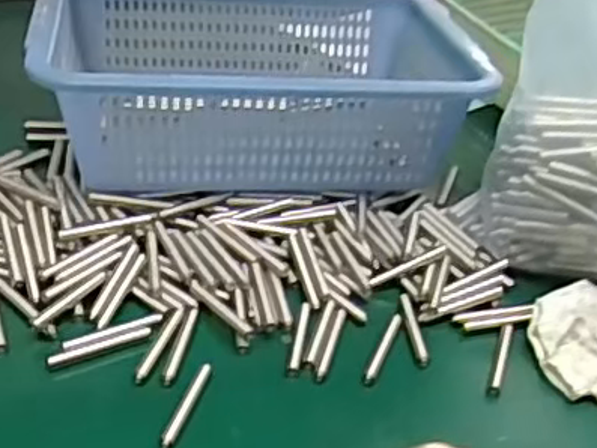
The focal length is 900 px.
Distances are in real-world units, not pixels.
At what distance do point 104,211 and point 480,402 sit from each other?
27.1cm

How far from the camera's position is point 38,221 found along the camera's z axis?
0.570m

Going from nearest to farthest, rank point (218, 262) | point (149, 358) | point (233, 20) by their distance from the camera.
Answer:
point (149, 358), point (218, 262), point (233, 20)

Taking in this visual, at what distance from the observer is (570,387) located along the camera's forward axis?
0.504 meters

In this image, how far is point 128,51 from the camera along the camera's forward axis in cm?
74.0

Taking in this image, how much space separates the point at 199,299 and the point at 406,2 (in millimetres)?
338

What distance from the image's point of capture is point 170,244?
0.566m

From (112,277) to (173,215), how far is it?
7.9 centimetres

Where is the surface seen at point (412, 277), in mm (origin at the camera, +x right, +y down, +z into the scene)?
(73, 34, 574)

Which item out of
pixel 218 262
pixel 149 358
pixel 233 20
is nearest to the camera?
pixel 149 358

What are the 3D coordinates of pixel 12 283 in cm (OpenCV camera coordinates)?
(-16.8, 3.5, 53.0)

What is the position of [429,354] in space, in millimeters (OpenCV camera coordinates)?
(76, 76, 521)

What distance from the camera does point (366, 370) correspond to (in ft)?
1.659

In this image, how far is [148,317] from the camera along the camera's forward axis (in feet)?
1.708

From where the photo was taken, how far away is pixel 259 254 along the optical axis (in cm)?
57.1

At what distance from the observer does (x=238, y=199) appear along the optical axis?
624 mm

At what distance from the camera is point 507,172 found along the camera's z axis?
58.1 centimetres

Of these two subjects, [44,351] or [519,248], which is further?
[519,248]

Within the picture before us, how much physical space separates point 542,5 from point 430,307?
20.3 centimetres

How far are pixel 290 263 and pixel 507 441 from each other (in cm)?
17.2

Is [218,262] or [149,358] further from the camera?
[218,262]

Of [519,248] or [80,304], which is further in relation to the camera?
[519,248]

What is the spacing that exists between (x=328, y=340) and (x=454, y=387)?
77 millimetres
